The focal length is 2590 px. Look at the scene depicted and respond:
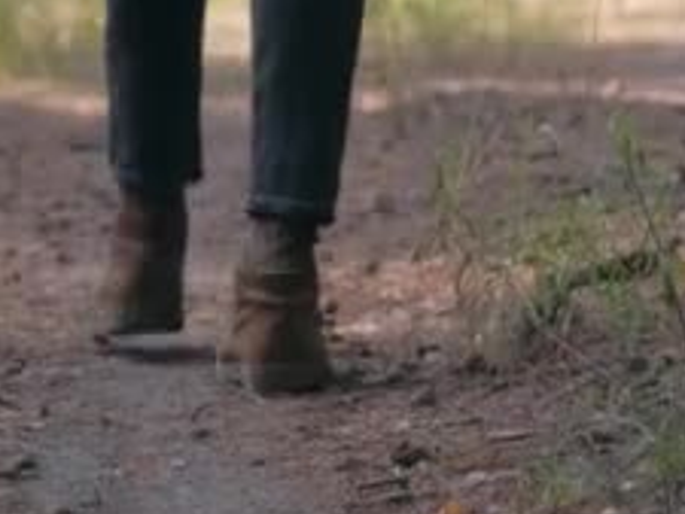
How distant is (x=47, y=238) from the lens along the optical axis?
18.8ft

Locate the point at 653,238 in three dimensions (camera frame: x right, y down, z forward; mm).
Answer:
(444, -26, 3724)

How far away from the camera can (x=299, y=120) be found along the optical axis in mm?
3746

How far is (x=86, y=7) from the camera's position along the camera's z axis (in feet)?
38.2

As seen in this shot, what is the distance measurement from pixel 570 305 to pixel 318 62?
1.70 ft

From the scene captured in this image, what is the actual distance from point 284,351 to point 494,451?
1.90ft

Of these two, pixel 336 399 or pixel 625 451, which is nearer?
pixel 625 451

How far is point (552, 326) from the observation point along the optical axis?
12.5ft

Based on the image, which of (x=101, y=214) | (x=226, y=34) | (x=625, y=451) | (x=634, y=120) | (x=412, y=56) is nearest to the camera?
(x=625, y=451)

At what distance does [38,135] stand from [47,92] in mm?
1211

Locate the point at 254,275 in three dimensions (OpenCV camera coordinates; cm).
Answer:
(-13, 3, 378)

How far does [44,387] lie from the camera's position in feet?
12.8

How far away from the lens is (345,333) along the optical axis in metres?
4.38

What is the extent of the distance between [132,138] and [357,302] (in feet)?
2.51

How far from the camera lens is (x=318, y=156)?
376cm

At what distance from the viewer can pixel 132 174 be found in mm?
4127

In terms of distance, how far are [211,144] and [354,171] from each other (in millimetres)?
1011

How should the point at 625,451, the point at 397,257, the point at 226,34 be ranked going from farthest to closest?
the point at 226,34
the point at 397,257
the point at 625,451

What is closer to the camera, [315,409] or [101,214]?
[315,409]

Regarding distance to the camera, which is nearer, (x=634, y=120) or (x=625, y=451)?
(x=625, y=451)

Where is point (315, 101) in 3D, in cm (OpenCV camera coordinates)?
(-4, -23, 375)

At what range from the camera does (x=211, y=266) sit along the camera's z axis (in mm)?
5344

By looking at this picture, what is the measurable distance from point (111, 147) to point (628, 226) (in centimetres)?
92
